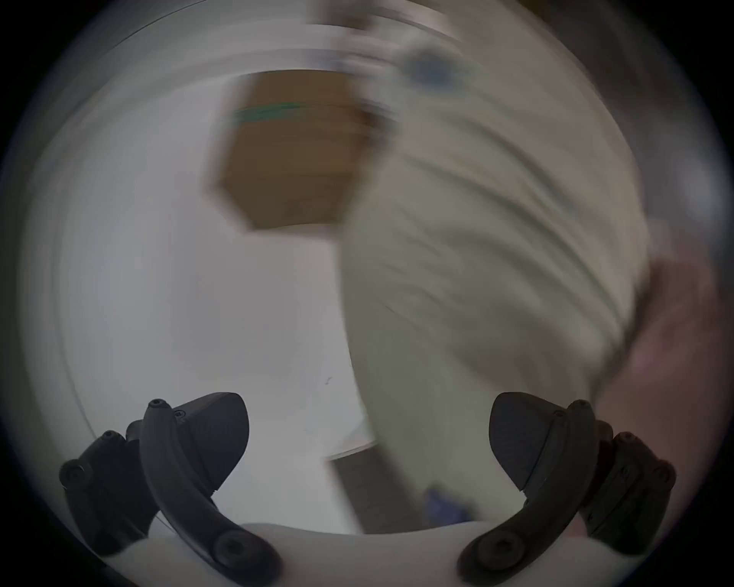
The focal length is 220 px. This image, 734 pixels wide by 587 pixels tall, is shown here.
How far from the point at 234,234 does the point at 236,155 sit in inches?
25.51

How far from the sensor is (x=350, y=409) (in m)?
1.279

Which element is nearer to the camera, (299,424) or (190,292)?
(190,292)

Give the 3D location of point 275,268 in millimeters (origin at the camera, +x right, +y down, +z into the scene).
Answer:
(-503, -141, 1129)

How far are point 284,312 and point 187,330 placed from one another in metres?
0.608

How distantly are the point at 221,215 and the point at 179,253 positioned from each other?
1.090 feet

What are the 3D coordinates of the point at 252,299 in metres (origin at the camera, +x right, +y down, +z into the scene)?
(-0.630, 0.031, 1.087)

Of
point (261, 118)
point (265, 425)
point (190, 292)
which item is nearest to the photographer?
point (261, 118)

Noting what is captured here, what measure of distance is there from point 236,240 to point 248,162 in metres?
0.652

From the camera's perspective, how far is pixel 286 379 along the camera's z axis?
1149mm

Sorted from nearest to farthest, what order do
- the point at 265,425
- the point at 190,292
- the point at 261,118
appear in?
the point at 261,118 < the point at 190,292 < the point at 265,425

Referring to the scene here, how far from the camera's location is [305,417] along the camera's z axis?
1181 mm

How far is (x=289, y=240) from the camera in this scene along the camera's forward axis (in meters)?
1.150

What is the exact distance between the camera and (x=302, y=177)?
1.935ft

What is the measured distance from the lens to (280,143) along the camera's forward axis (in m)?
0.545

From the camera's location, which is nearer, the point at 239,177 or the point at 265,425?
the point at 239,177

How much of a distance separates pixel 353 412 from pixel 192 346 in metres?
1.080

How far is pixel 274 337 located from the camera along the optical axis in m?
1.129

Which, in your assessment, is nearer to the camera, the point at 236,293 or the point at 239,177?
the point at 239,177

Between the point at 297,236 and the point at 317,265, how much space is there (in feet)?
0.658

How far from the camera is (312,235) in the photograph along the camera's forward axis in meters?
1.193

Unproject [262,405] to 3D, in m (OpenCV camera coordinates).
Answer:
(-0.626, 0.670, 1.095)

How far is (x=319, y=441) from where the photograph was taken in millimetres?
1208
